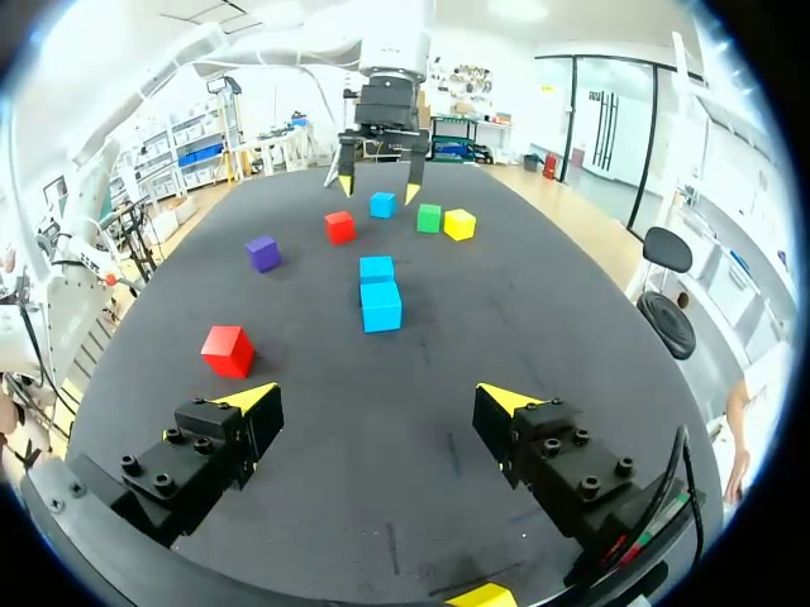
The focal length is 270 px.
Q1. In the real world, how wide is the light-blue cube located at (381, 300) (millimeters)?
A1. approximately 30 millimeters

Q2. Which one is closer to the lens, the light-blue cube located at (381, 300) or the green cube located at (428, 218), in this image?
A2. the light-blue cube

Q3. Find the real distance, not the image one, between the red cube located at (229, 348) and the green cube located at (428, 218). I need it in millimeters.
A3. approximately 284 millimeters

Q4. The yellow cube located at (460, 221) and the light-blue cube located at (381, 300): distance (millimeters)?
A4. approximately 180 millimeters

